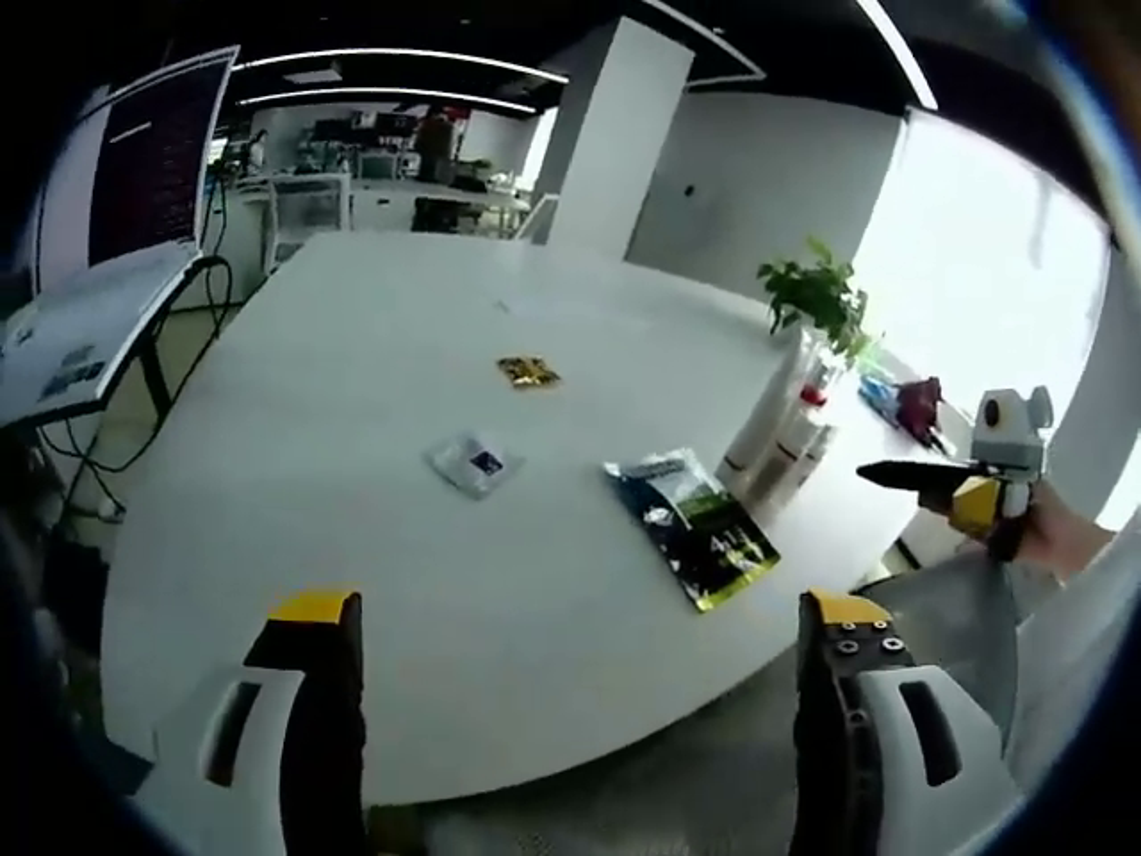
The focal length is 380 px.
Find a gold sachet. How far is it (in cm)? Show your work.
Location: (528, 371)
Edge pixels: (503, 372), (555, 372)
Span in pixels = 555 - 503 = 52 px
True span: about 6.5 cm
Distance = focal length * true span / span in pixels = 380 * 6.5 / 52 = 47.5 cm
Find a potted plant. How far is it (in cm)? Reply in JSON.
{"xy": [812, 295], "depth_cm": 87.6}
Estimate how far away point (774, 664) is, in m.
0.219
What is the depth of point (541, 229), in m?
2.609
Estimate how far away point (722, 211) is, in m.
2.673
